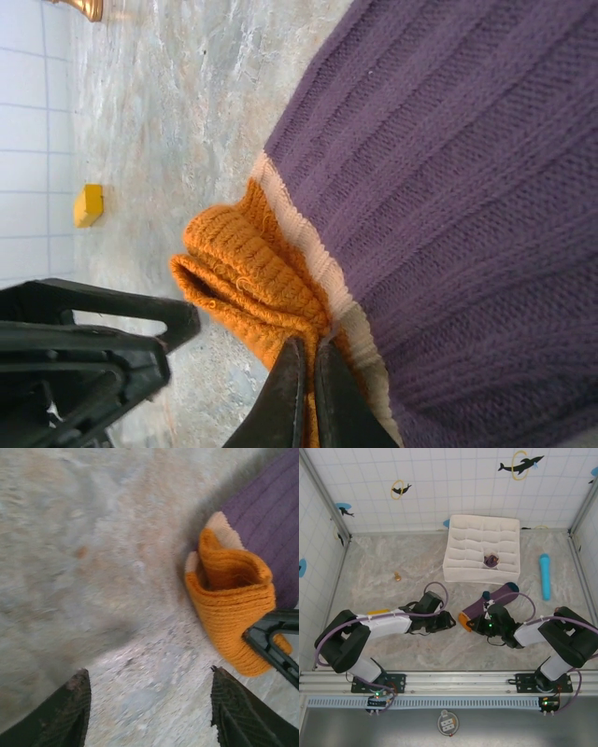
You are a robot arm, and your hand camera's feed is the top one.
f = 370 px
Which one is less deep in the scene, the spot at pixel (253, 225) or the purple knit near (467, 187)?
The closer one is the purple knit near (467, 187).

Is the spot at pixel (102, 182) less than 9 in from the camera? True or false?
False.

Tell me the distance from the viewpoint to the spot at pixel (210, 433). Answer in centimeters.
Somewhere near 18 cm.

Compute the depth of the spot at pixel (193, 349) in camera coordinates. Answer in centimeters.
About 19 cm from the camera.

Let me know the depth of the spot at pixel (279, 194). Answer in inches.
4 in from the camera.

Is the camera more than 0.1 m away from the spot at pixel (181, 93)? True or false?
True.

